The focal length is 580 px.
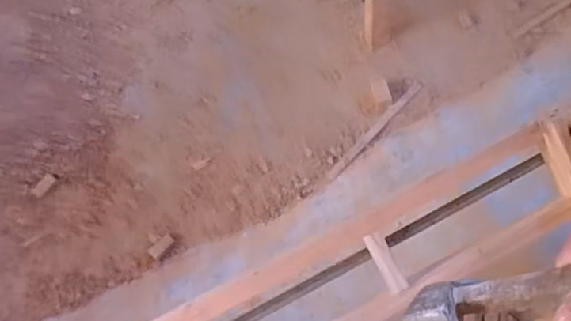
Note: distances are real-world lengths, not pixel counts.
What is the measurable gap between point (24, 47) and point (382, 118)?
39.87 inches

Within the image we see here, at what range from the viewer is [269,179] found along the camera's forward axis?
1.485m

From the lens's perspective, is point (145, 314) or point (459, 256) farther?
point (145, 314)

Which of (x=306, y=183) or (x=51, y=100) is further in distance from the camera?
(x=51, y=100)

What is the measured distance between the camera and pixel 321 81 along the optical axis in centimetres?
154.3

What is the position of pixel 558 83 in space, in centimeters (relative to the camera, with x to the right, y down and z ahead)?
(66.0, -18.8, 133.4)

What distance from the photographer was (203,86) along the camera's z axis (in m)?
1.607

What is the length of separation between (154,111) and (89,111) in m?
0.179

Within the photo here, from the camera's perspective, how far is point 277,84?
1576 mm

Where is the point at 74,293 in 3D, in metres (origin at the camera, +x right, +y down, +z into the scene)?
(-0.511, 0.331, 1.516)

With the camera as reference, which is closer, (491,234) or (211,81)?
(491,234)

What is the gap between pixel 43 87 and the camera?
1.690m

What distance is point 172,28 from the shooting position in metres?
1.683

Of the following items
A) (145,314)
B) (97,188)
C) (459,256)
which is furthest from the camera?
(97,188)

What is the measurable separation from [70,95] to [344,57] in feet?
2.453

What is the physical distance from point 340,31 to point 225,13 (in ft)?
1.130

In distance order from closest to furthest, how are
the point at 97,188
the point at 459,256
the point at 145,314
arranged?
the point at 459,256 < the point at 145,314 < the point at 97,188

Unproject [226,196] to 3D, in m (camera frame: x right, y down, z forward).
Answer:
(-0.142, 0.092, 1.501)

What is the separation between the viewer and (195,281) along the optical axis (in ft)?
4.565

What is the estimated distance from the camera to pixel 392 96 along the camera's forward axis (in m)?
1.479

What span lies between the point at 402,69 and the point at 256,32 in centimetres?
42.3

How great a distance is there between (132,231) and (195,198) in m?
0.180

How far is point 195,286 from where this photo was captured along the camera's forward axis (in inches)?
54.61
